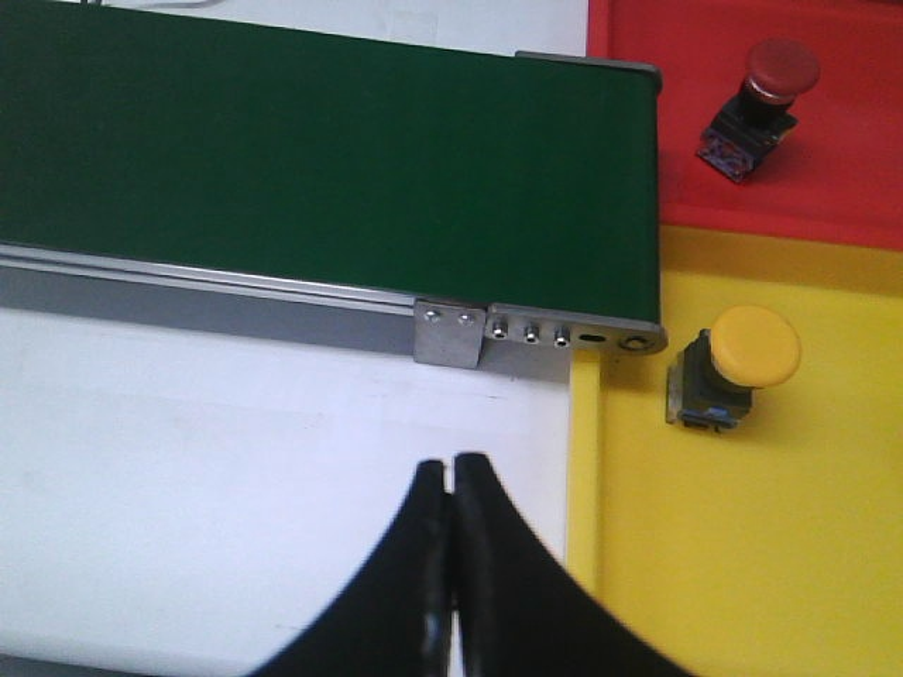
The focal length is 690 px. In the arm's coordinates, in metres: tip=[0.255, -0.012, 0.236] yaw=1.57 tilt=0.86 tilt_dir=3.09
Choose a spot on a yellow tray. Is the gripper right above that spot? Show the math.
Yellow tray: at (744, 546)
Spot straight below the gripper: (440, 631)
Gap right in the image: about 0.144 m
Gap up in the image: about 0.035 m
Image right, in the arm's axes = (cos(yaw), sin(yaw)) = (cos(1.57), sin(1.57)) = (0.001, 1.000)
Image up, in the arm's axes = (-sin(yaw), cos(yaw)) = (-1.000, 0.001)
Move = gap right * image right + gap up * image up = 0.144 * (0.001, 1.000) + 0.035 * (-1.000, 0.001) = (-0.035, 0.144) m
Goal = tip + move = (0.255, -0.012) + (-0.035, 0.144) = (0.220, 0.132) m
Distance to move = sqrt((-0.035)^2 + 0.144^2) = 0.148 m
Lined up (within 0.02 m)? 0.148 >= 0.02, so no
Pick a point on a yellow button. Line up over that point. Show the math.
Yellow button: at (756, 349)
Spot straight below the gripper: (440, 631)
Gap right in the image: about 0.134 m
Gap up in the image: about 0.101 m
Image right, in the arm's axes = (cos(yaw), sin(yaw)) = (cos(1.57), sin(1.57)) = (0.001, 1.000)
Image up, in the arm's axes = (-sin(yaw), cos(yaw)) = (-1.000, 0.001)
Move = gap right * image right + gap up * image up = 0.134 * (0.001, 1.000) + 0.101 * (-1.000, 0.001) = (-0.101, 0.134) m
Goal = tip + move = (0.255, -0.012) + (-0.101, 0.134) = (0.154, 0.122) m
Distance to move = sqrt((-0.101)^2 + 0.134^2) = 0.168 m
Already lined up (within 0.02 m)? 0.168 >= 0.02, so no
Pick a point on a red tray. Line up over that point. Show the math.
Red tray: at (828, 186)
Spot straight below the gripper: (440, 631)
Gap right in the image: about 0.240 m
Gap up in the image: about 0.245 m
Image right, in the arm's axes = (cos(yaw), sin(yaw)) = (cos(1.57), sin(1.57)) = (0.001, 1.000)
Image up, in the arm's axes = (-sin(yaw), cos(yaw)) = (-1.000, 0.001)
Move = gap right * image right + gap up * image up = 0.240 * (0.001, 1.000) + 0.245 * (-1.000, 0.001) = (-0.245, 0.240) m
Goal = tip + move = (0.255, -0.012) + (-0.245, 0.240) = (0.010, 0.228) m
Distance to move = sqrt((-0.245)^2 + 0.240^2) = 0.343 m
Already lined up (within 0.02 m)? 0.343 >= 0.02, so no
